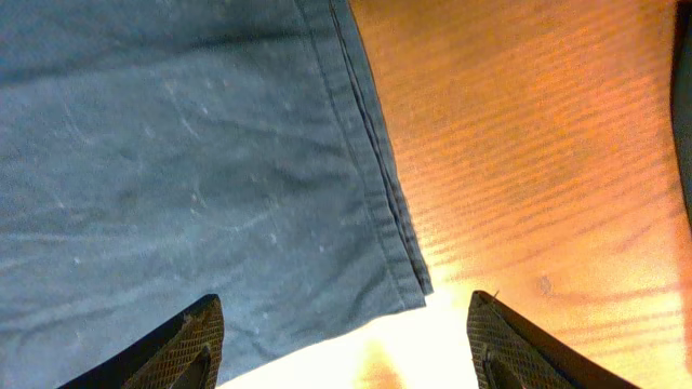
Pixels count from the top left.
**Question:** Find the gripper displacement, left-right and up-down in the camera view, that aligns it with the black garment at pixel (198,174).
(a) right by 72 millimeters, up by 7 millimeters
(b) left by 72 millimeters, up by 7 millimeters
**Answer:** b

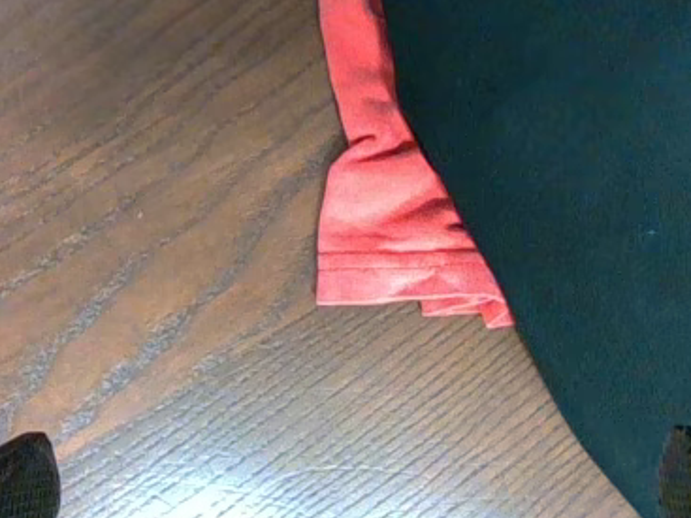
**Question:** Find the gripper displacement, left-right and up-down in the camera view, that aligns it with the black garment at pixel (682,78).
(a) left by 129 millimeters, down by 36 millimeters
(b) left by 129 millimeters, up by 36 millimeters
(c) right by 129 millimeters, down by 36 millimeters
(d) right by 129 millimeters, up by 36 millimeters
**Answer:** d

